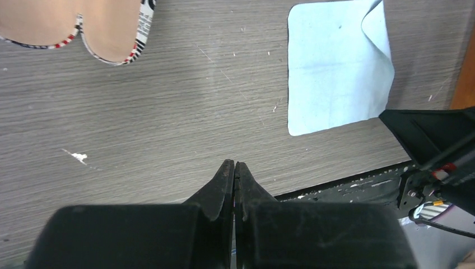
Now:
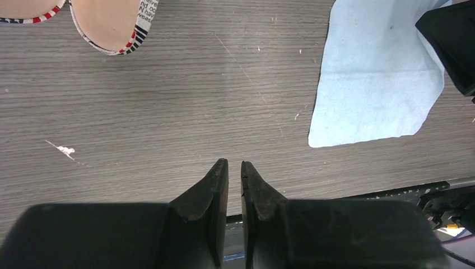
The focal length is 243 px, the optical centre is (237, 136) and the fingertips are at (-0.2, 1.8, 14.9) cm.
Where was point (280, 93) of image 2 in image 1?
[257, 89]
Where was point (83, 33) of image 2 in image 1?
[93, 52]
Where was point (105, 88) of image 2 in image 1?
[110, 99]
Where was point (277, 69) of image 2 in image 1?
[252, 70]
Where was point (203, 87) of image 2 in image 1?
[192, 90]
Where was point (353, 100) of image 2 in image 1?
[321, 90]
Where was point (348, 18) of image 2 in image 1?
[303, 23]
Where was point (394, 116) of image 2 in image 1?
[359, 101]
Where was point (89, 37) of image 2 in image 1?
[98, 54]
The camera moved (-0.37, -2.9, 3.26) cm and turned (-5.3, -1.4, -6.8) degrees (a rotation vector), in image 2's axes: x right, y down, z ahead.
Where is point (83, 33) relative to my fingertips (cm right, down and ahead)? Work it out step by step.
Same point in image 1: (93, 52)
Lens distortion: small
With the camera's turn undone = (93, 52) rotated by (5.3, 1.4, 6.8) degrees = (108, 10)
Disparity in x = 108 - 83 = 25 px
Pixels from centre = 108 - 237 = -129 px
Depth = (focal length · move right - pixels from centre · move ahead) / disparity = (243 · (-0.37) - (-129) · 3.26) / 25 = (-89.91 - (-420.54)) / 25 = 330.63 / 25 = 13.2 cm
Right of the camera = (x - centre x) · depth / focal length = (83 - 237) · 13.2 / 243 = -8.4 cm
Down from the camera = (y - centre y) · depth / focal length = (33 - 136) · 13.2 / 243 = -5.6 cm
Offset = (right, down, depth) - fingertips = (-8.4, -5.6, 13.2) - (-0.2, 1.8, 14.9) = (-8.2, -7.4, -1.7) cm
Between the fingers? no
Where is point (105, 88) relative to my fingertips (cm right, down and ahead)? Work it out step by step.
Same point in image 1: (110, 99)
Lens distortion: small
With the camera's turn undone = (110, 99) rotated by (5.3, 1.4, 6.8) degrees = (121, 62)
Disparity in y = 62 - 88 = -26 px
Pixels from centre = 62 - 136 = -74 px
Depth = (focal length · move down - pixels from centre · move ahead) / disparity = (243 · (-2.9) - (-74) · 3.26) / (-26) = (-704.7 - (-241.24)) / (-26) = -463.46 / (-26) = 17.8 cm
Right of the camera = (x - centre x) · depth / focal length = (105 - 237) · 17.8 / 243 = -9.7 cm
Down from the camera = (y - centre y) · depth / focal length = (88 - 136) · 17.8 / 243 = -3.5 cm
Offset = (right, down, depth) - fingertips = (-9.7, -3.5, 17.8) - (-0.2, 1.8, 14.9) = (-9.5, -5.3, 2.9) cm
Between the fingers? no
